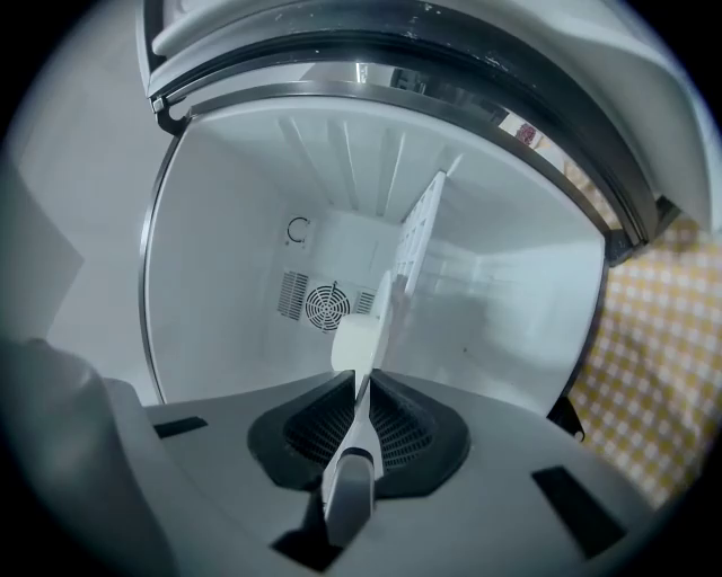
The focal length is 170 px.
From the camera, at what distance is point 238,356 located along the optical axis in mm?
264

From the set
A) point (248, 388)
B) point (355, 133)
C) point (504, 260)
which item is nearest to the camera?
point (355, 133)

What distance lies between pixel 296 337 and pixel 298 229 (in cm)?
20.4

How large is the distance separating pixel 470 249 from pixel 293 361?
0.395 metres

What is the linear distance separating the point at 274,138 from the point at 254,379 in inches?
14.65

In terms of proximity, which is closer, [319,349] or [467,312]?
[467,312]

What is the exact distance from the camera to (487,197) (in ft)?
0.377

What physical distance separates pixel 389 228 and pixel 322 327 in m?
0.212

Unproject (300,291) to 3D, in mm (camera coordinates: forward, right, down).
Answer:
(302, -109, 6)

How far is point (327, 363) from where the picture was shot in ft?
1.032

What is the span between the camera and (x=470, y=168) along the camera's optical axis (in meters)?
0.093

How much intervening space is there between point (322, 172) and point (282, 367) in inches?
14.01

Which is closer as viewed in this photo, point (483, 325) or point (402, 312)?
point (402, 312)

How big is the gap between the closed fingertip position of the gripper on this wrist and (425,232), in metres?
0.107

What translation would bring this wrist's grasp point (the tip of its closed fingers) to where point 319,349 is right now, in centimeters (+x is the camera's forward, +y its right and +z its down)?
(20.7, -7.2, 6.6)

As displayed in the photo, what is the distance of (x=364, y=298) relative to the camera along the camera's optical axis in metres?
0.295

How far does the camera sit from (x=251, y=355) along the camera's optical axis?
0.991 ft

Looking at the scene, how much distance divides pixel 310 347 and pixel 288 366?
7.4 cm

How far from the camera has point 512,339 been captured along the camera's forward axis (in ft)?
0.555

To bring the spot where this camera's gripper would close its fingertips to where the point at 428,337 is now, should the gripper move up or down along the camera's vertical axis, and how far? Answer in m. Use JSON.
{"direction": "down", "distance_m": 0.038}

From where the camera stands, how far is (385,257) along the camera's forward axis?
11.22 inches

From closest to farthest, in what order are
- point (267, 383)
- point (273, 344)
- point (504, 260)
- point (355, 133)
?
point (355, 133)
point (504, 260)
point (267, 383)
point (273, 344)

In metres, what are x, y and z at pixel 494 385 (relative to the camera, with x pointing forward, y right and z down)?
(0.171, 0.175, 0.128)

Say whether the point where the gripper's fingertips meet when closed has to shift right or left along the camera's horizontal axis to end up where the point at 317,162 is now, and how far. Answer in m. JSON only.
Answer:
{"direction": "left", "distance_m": 0.035}

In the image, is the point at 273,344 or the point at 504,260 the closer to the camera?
the point at 504,260

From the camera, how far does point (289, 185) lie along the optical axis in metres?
0.212

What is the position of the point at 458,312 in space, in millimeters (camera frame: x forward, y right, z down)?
(287, 179, 45)
